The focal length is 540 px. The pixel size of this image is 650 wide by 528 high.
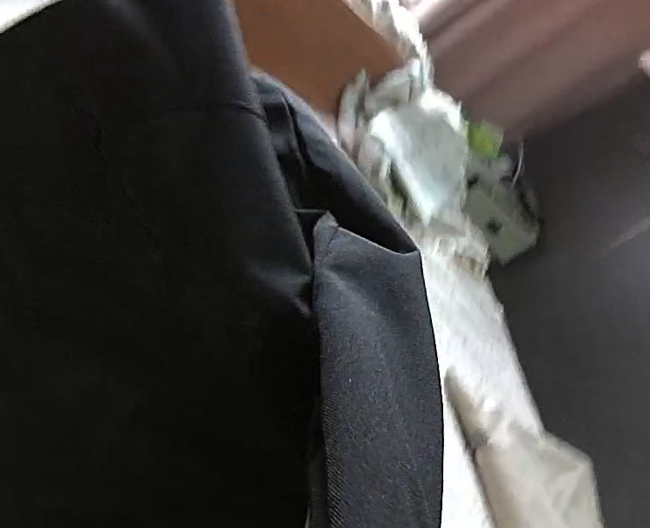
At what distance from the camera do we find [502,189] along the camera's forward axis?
5.360 feet

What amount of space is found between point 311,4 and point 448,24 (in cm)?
87.1

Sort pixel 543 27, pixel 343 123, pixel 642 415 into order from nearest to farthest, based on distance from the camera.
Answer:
pixel 343 123 < pixel 642 415 < pixel 543 27

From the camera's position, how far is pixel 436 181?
3.006 feet

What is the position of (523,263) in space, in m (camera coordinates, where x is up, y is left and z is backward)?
(0.018, -0.698, -1.793)

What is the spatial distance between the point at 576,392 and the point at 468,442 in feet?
3.671

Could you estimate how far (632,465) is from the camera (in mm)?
1258

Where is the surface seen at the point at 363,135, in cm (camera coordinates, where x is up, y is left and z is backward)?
(19.7, -5.6, -79.6)

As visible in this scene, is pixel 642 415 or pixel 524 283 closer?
pixel 642 415

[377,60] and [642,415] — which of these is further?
[642,415]

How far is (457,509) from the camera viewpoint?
47.7 cm

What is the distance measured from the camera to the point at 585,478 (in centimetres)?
68.5

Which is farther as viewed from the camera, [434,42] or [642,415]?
[434,42]

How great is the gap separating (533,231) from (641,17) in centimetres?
93.6

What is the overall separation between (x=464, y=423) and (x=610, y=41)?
1.703 metres

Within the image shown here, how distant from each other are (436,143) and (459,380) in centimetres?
49.4

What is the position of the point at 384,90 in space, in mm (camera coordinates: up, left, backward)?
(314, -101, -918)

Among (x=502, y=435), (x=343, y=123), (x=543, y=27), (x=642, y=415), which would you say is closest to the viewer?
(x=502, y=435)

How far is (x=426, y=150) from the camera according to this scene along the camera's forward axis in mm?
910

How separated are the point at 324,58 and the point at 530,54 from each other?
1.115 metres

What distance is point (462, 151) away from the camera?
102.5 centimetres

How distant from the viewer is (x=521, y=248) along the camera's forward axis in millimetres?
1761

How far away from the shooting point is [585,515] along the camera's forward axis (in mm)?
647
